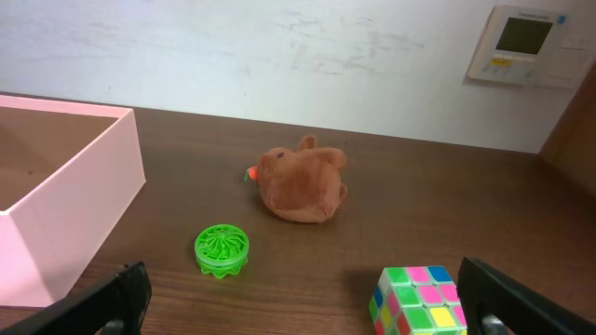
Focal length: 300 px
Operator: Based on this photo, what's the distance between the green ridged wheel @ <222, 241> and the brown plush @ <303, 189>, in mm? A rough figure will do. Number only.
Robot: 103
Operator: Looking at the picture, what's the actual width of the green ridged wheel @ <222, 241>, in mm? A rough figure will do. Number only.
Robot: 50
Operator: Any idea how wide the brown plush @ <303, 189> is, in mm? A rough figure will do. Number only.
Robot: 100
